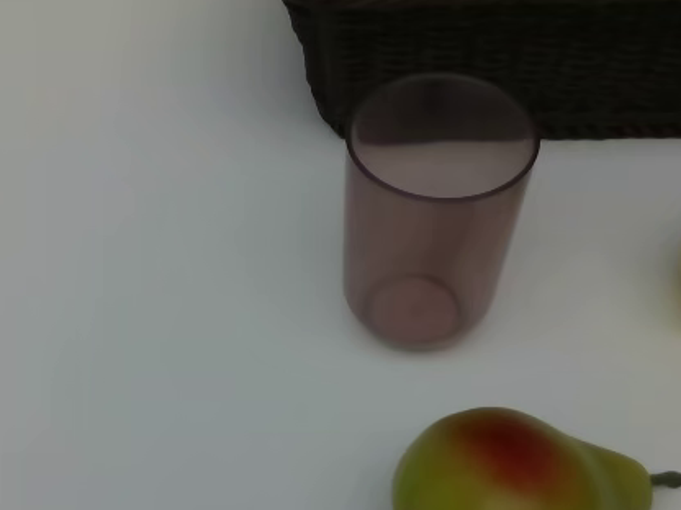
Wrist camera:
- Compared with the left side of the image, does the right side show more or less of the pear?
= more
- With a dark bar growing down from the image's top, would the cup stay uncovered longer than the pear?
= no
